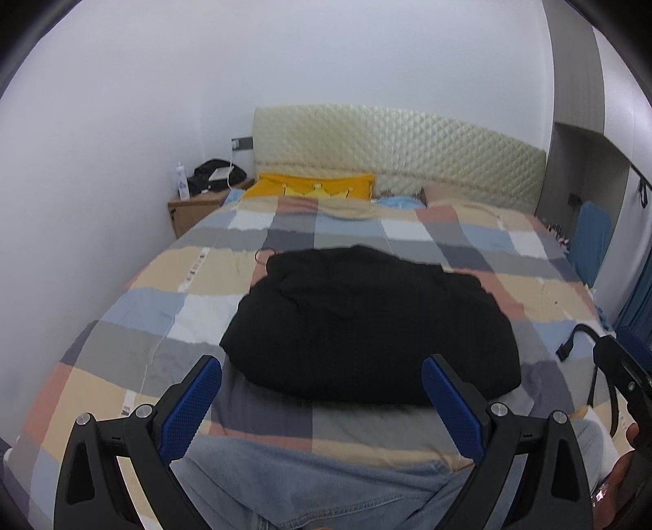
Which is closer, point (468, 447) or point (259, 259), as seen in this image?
point (468, 447)

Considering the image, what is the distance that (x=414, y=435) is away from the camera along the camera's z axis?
1.039 feet

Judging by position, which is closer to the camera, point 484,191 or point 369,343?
point 369,343

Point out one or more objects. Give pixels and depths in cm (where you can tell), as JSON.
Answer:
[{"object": "yellow pillow", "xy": [318, 186], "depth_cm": 111.1}, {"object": "folded black fabric garment", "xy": [367, 326]}, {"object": "cream quilted headboard", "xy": [399, 151], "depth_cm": 110.9}, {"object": "wooden bedside cabinet", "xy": [196, 210], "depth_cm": 119.5}]

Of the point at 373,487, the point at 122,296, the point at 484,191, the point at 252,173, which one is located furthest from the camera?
the point at 252,173

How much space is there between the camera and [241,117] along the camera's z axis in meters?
1.220

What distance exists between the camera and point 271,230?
2.897ft

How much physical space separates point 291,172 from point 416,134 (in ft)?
2.301

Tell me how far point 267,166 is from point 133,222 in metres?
0.803

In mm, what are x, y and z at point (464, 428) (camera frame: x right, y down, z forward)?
(48, 49, 65)

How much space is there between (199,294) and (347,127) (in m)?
1.065

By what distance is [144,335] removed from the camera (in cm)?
46.3

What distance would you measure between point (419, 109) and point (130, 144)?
149.7cm

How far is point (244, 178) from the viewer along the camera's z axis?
1419 mm

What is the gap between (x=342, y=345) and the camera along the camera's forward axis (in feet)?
1.134

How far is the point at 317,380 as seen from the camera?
330 mm

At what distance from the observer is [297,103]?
1121 millimetres

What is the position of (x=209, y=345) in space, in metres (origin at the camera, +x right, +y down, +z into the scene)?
(-0.230, 0.124, 0.460)
